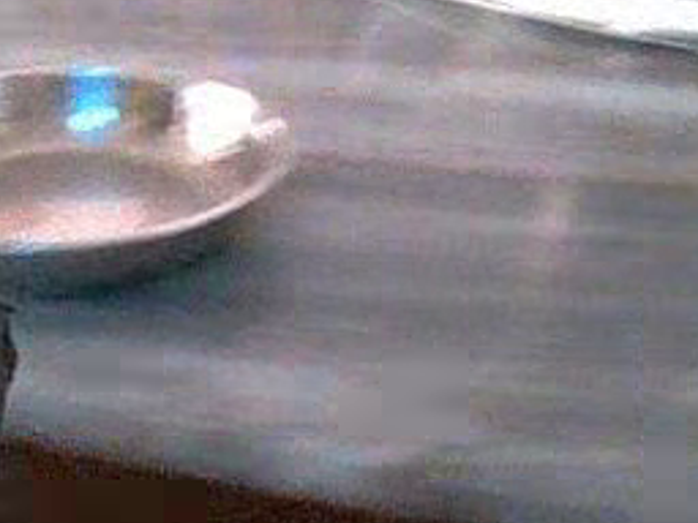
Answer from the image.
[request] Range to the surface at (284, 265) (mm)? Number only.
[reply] 369
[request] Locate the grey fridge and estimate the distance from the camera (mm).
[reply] not in frame
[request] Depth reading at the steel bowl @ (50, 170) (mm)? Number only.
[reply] 406
